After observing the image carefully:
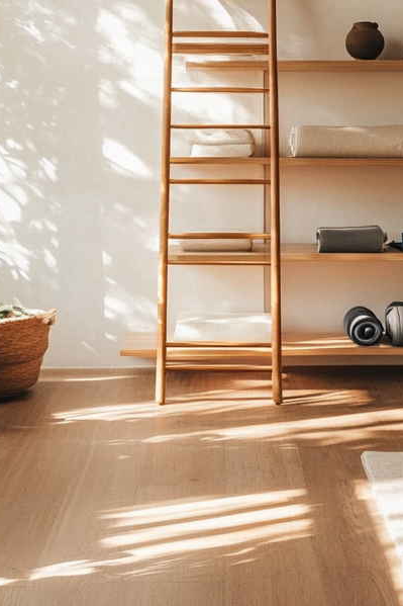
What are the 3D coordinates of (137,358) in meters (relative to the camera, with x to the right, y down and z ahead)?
(-0.33, 0.29, 5.45)

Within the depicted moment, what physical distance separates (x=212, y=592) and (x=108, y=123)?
315 cm

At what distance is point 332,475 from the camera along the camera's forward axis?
148 inches

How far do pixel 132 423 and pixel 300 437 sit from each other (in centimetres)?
74

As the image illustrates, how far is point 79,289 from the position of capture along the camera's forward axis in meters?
5.49

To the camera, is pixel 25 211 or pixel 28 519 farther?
pixel 25 211

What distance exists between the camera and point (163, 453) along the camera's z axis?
4046 mm

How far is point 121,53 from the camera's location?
535 cm

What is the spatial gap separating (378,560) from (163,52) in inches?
126

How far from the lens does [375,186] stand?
543 cm

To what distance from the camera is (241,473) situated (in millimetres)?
3778

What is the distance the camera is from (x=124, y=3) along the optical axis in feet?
17.5

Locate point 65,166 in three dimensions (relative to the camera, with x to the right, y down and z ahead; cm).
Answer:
(-73, -73, 542)

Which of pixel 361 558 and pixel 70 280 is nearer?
pixel 361 558

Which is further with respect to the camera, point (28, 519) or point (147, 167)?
point (147, 167)

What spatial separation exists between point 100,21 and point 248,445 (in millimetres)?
2485

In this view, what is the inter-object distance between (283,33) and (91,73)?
1043 millimetres

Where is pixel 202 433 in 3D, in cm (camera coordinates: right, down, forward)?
(1, 54, 433)

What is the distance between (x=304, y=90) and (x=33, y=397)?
2.12 meters

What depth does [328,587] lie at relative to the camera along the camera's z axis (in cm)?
282

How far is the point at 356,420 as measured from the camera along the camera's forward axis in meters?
4.54
